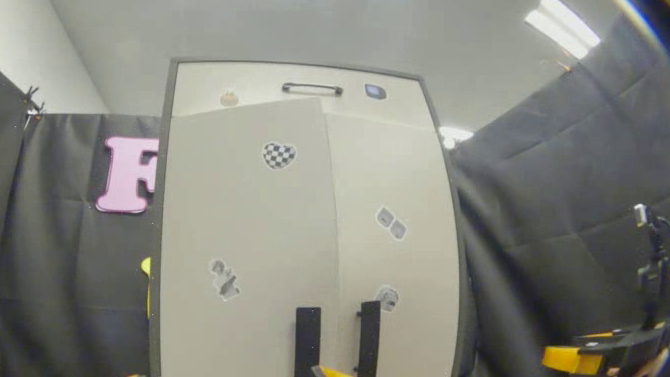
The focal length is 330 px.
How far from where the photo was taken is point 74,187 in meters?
0.782

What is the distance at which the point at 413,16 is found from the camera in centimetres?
195.5

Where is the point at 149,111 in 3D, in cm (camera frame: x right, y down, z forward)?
(-164.6, -86.5, 252.8)

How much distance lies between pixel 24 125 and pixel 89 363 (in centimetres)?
103.9

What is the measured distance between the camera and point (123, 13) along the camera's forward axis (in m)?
1.514

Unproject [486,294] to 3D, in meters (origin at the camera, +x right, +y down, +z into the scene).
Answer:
(0.288, 0.194, 0.503)

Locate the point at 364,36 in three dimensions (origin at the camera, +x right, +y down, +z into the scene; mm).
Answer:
(313, -1247, 2138)

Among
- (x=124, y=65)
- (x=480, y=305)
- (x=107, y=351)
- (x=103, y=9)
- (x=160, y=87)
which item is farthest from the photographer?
(x=160, y=87)

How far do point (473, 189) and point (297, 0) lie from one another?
6.134 feet

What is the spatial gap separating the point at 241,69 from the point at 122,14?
1928 millimetres

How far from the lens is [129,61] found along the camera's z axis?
1926 mm

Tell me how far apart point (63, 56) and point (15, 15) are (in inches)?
24.60

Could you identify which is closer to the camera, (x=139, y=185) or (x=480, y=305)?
(x=480, y=305)

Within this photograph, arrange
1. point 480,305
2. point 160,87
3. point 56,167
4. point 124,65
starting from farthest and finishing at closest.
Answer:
point 160,87, point 124,65, point 56,167, point 480,305

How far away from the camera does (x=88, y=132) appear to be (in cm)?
88.6

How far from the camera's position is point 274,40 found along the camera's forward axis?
2082 mm

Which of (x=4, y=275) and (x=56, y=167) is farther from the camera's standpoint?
(x=56, y=167)

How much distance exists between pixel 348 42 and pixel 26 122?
211.8 cm

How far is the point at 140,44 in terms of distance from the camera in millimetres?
1807

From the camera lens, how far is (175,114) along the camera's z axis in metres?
0.426

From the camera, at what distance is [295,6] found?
181.7 cm

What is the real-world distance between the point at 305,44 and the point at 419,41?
883 mm

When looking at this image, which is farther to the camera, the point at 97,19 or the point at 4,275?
the point at 97,19
